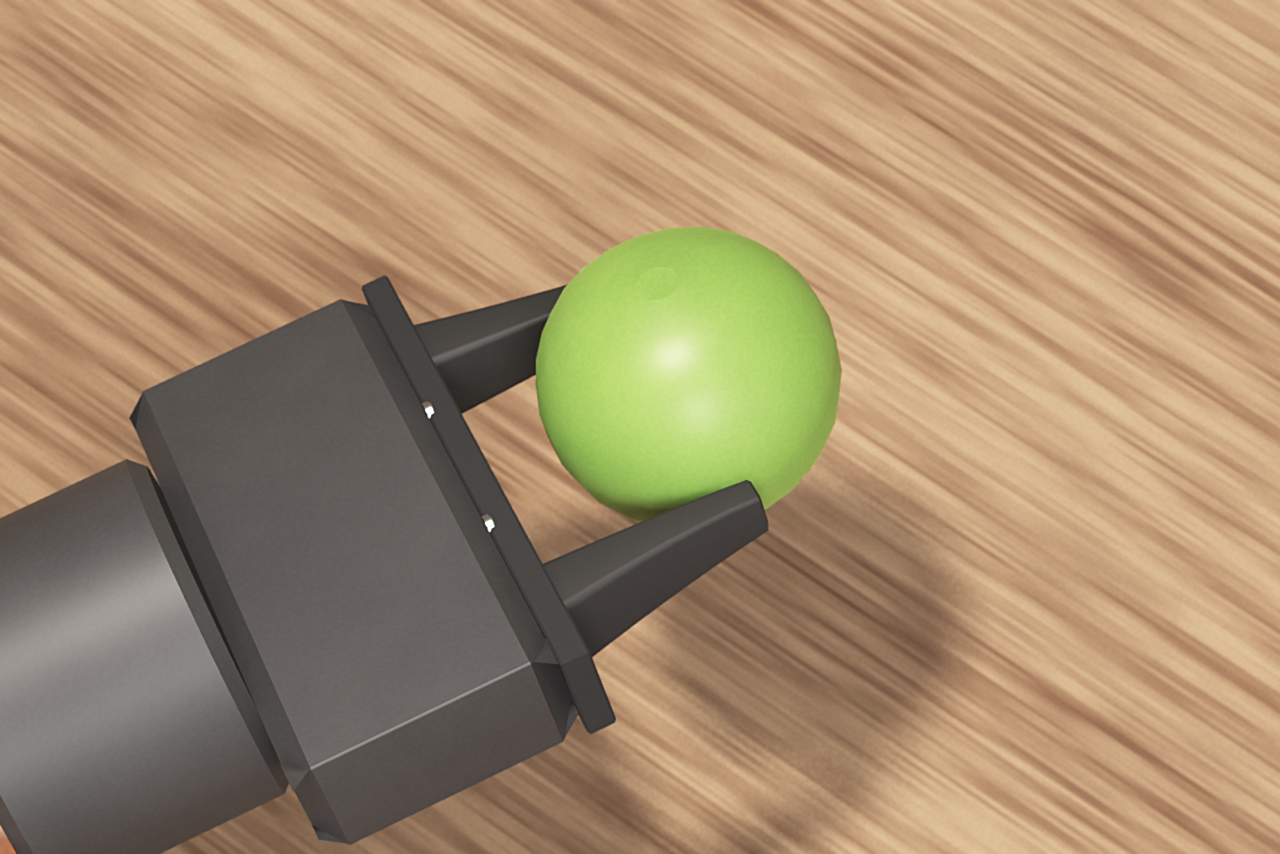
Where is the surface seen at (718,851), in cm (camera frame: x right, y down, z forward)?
(1.7, 9.5, 75.7)

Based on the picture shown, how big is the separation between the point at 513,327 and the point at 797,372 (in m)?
0.068

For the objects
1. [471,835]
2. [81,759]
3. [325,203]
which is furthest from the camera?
[325,203]

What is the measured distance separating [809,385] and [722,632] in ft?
0.445

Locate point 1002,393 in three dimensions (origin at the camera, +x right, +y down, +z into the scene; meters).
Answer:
(0.084, -0.008, 0.786)

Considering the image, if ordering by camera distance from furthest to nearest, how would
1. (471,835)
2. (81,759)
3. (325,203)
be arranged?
(325,203) → (471,835) → (81,759)

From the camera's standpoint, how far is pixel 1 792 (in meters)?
0.623

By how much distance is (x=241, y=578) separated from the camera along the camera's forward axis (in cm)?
65.0

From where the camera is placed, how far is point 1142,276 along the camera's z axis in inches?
31.18

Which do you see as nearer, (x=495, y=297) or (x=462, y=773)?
(x=462, y=773)

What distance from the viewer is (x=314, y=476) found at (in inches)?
26.12

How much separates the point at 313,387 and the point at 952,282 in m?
0.182

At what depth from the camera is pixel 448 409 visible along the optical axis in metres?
0.669

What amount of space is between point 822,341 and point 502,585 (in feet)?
0.257

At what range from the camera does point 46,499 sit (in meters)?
0.652

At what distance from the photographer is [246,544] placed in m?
0.656

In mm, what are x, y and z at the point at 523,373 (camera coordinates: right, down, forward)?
(-24, -11, 693)

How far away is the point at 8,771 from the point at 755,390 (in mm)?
155

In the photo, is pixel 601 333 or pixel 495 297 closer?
pixel 601 333

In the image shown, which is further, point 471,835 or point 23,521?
point 471,835

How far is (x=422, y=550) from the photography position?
645mm

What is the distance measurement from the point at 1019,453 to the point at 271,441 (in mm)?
193

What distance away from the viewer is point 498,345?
2.249ft
